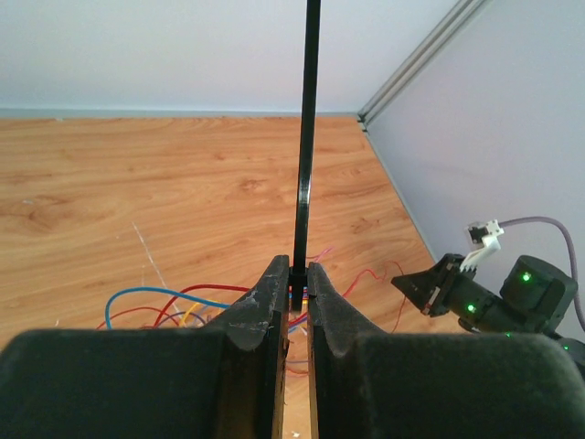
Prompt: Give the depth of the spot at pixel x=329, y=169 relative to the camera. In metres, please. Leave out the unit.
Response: 0.754

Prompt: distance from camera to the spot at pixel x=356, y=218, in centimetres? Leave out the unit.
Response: 72.7

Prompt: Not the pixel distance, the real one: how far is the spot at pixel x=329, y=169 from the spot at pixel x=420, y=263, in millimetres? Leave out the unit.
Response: 277

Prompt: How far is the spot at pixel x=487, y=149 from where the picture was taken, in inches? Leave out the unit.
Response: 28.4

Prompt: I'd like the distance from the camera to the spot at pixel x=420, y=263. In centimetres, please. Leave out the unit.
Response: 75.7

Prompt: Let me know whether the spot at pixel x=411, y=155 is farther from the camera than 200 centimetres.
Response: Nope.

